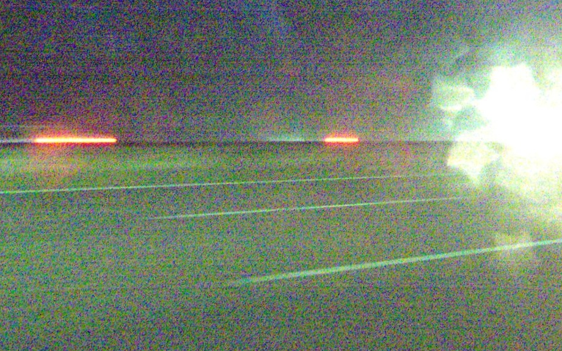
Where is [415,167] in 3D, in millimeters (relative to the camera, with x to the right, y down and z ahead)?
(3816, -220, 16818)

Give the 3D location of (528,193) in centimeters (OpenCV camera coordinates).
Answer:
(493, 34, 1170)

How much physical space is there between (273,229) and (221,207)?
6.23ft

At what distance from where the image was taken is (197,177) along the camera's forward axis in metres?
13.7

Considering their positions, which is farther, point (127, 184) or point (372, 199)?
point (127, 184)

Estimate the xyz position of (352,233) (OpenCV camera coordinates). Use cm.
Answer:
(91, 70, 766)

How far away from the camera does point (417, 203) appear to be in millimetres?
10431

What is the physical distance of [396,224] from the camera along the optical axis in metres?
8.38

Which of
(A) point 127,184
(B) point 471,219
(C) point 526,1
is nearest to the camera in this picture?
(B) point 471,219

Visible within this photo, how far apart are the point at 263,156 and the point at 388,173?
134 inches

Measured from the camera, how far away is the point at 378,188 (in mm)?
12078

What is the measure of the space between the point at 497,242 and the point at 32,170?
31.4 ft

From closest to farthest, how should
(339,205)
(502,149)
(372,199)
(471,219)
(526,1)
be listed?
(471,219) < (339,205) < (372,199) < (502,149) < (526,1)

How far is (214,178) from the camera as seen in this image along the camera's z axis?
1389 cm

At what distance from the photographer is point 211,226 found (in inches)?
321

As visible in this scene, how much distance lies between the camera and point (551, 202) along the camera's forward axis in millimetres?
10435

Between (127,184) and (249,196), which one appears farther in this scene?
(127,184)

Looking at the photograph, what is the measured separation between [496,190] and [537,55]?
10515mm

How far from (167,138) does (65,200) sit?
6758 millimetres

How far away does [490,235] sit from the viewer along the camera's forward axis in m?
7.51

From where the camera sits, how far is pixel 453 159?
58.0ft

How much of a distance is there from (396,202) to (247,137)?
27.4ft

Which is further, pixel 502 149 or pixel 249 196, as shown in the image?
pixel 502 149
